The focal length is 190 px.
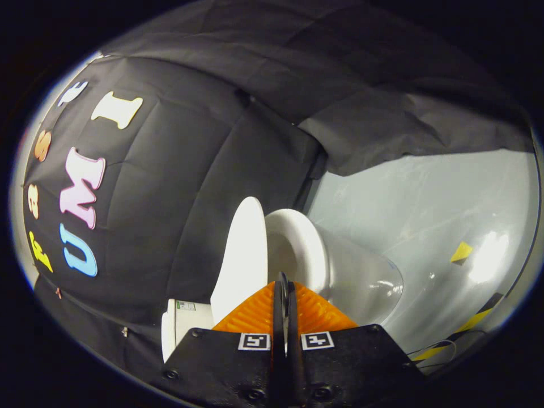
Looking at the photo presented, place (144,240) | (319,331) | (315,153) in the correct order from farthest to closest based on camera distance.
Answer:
(315,153)
(144,240)
(319,331)

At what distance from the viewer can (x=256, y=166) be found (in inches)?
28.54

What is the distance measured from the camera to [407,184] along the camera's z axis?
0.446m

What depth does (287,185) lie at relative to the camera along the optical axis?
31.34 inches

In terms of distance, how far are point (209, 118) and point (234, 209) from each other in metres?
0.431

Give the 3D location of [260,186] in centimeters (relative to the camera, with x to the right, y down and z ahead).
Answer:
(-4.8, -8.3, 75.2)

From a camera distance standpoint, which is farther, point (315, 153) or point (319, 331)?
point (315, 153)

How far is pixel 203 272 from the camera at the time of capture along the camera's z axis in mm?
764

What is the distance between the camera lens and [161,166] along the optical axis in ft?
1.947

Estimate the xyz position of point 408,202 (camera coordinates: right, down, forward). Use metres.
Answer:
(0.384, -0.011, 0.423)

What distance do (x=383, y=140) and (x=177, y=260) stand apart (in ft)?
3.243

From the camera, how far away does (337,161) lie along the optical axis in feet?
2.540

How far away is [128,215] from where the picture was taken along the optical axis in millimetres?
586

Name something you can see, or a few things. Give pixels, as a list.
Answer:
- toilet bowl (347,272)

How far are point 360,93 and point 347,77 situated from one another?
7.3cm

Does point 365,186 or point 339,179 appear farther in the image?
point 339,179

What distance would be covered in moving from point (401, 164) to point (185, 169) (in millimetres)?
751

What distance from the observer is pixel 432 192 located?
1.168 ft
